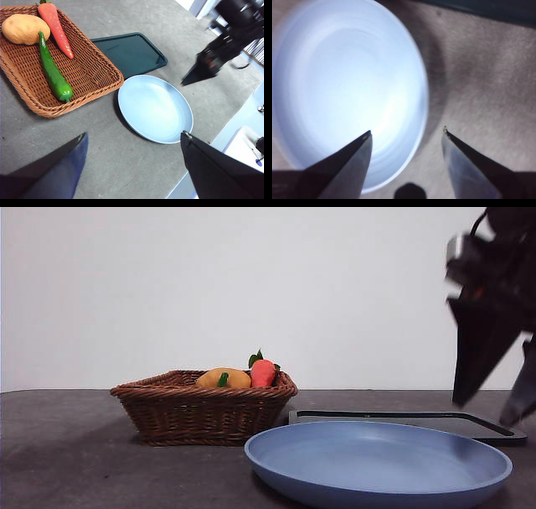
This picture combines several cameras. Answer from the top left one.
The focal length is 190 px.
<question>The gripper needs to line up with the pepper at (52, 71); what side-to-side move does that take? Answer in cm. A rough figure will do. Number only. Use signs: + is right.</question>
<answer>-16</answer>
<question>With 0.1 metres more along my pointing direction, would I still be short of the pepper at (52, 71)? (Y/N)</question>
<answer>Y</answer>
